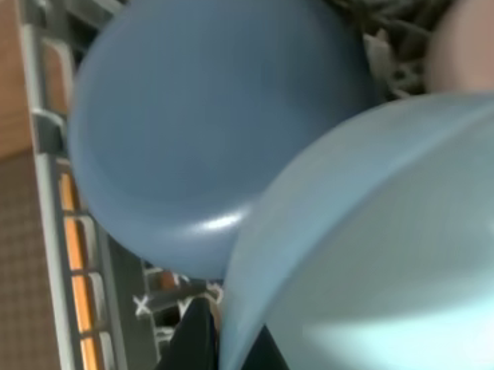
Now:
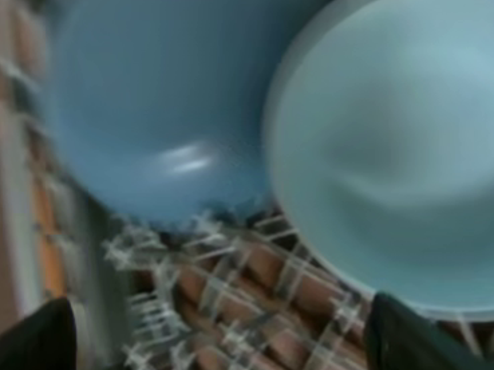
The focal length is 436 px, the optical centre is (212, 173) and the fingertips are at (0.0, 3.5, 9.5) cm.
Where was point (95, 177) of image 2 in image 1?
[118, 232]
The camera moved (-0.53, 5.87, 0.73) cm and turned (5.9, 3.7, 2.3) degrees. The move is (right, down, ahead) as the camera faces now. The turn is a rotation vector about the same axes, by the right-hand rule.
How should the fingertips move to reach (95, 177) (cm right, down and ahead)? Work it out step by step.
In image 1: (118, 232)
Lens distortion: small
Without the rotation = (118, 232) rotated by (-5.9, -3.7, -2.3) degrees = (89, 284)
Parallax in y = 284 - 177 = 107 px
Pixels from centre = 284 - 173 = 111 px
Depth = (focal length * move down - pixels from centre * move ahead) / parallax = (436 * 5.87 - 111 * 0.73) / 107 = (2559.32 - 81.03) / 107 = 2478.29 / 107 = 23.2 cm
Right of the camera = (x - centre x) * depth / focal length = (95 - 212) * 23.2 / 436 = -6.2 cm
Down from the camera = (y - centre y) * depth / focal length = (177 - 173) * 23.2 / 436 = 0.2 cm
Offset = (right, down, depth) - fingertips = (-6.2, 0.2, 23.2) - (0.0, 3.5, 9.5) = (-6.2, -3.3, 13.7) cm
Is that point where the fingertips would close? no
